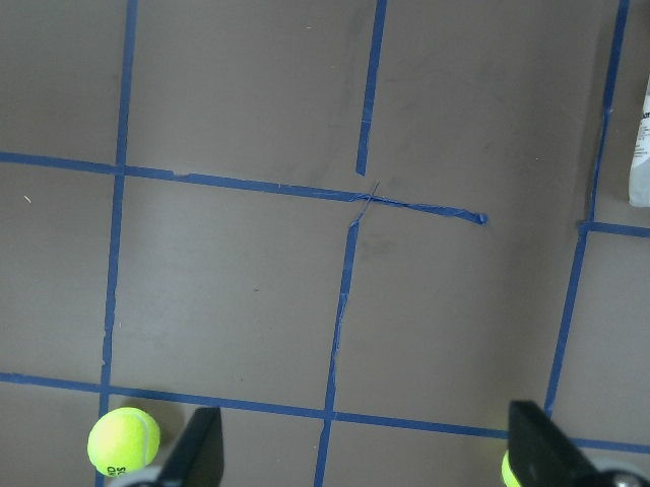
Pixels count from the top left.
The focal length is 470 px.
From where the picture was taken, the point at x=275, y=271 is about 49.6 centimeters away.
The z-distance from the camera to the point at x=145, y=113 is 47.6 centimeters.
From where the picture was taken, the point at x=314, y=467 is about 52.4 centimeters away.
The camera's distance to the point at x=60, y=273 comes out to 49.6 centimeters.
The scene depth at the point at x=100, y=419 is 47.9 centimeters.
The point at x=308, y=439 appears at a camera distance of 52.0 centimeters.
